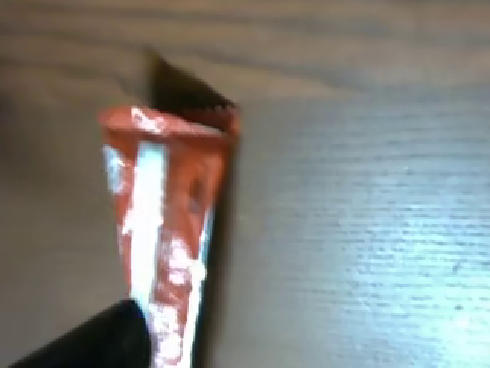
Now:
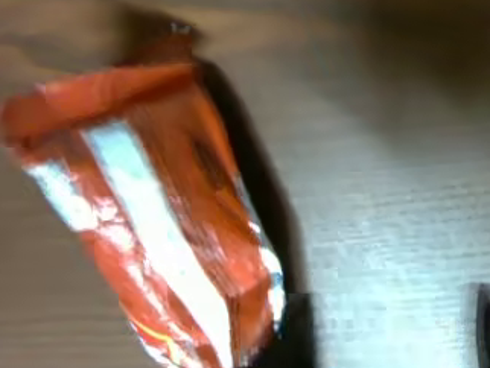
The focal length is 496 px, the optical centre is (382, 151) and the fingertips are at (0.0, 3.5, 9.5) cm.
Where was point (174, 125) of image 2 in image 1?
[192, 165]
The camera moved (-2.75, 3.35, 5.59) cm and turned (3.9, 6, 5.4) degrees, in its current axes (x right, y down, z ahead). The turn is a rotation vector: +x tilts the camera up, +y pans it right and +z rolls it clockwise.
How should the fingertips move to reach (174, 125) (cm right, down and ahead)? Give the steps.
In image 1: (192, 165)
Lens distortion: small
Corrected for the turn = (192, 165) rotated by (-3.9, -6, -5.4) degrees = (132, 222)
Parallax in y = 222 - 125 = 97 px
Pixels from centre = 222 - 151 = 71 px
Depth = (focal length × move down - pixels from centre × move ahead) / parallax = (496 × 3.35 - 71 × 5.59) / 97 = (1661.6 - 396.89) / 97 = 1264.71 / 97 = 13.0 cm
Right of the camera = (x - centre x) × depth / focal length = (174 - 382) × 13.0 / 496 = -5.5 cm
Down from the camera = (y - centre y) × depth / focal length = (125 - 151) × 13.0 / 496 = -0.7 cm
From the fingertips = (right, down, depth) - fingertips = (-5.5, -0.7, 13.0) - (0.0, 3.5, 9.5) = (-5.5, -4.2, 3.5) cm
Between the fingers? no
